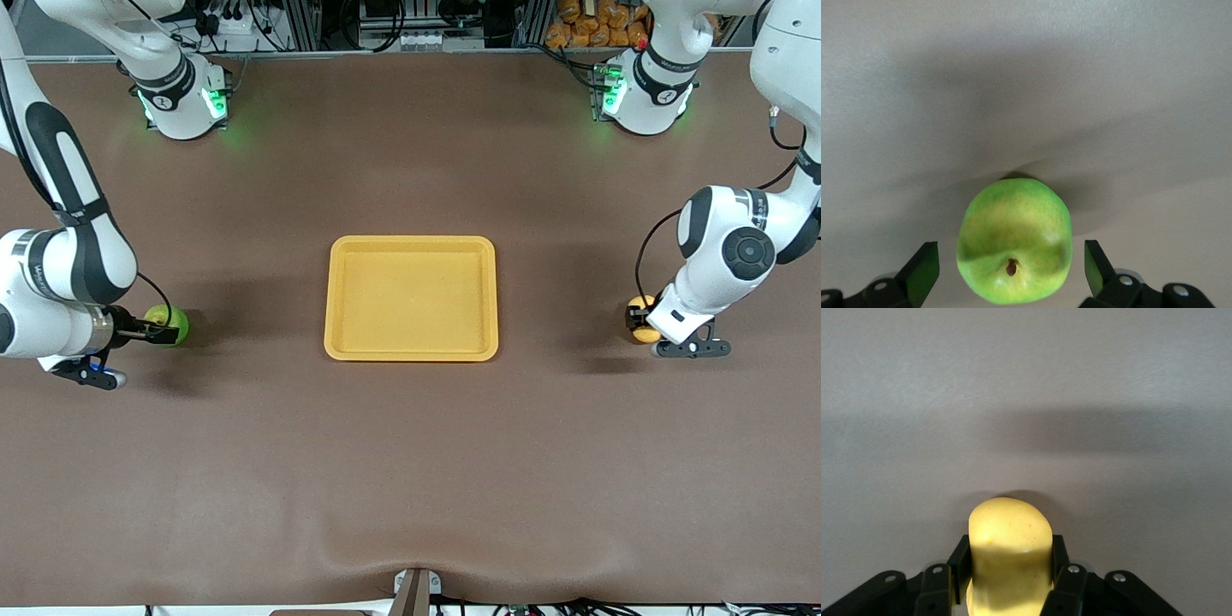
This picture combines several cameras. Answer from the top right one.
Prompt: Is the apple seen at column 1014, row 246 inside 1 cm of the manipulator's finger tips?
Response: No.

